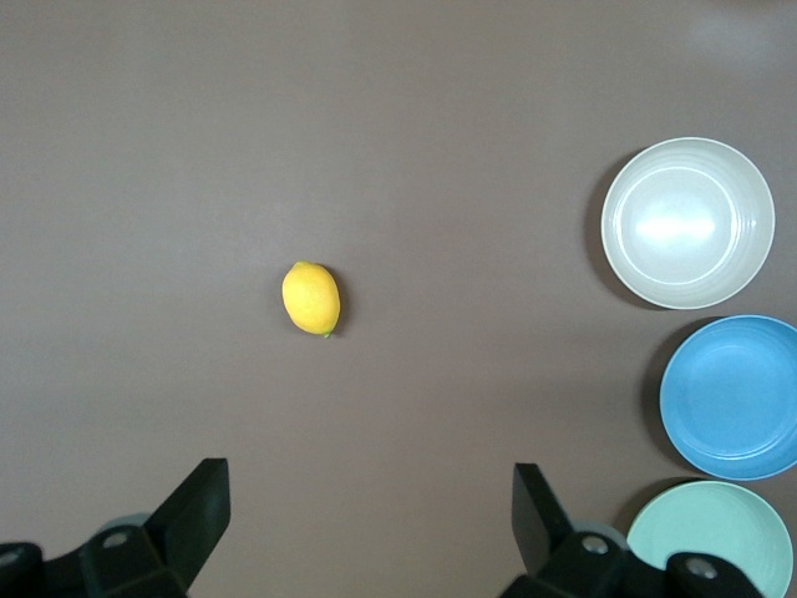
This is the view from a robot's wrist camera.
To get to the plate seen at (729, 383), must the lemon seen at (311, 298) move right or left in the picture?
right

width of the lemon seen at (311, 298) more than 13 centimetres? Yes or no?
no

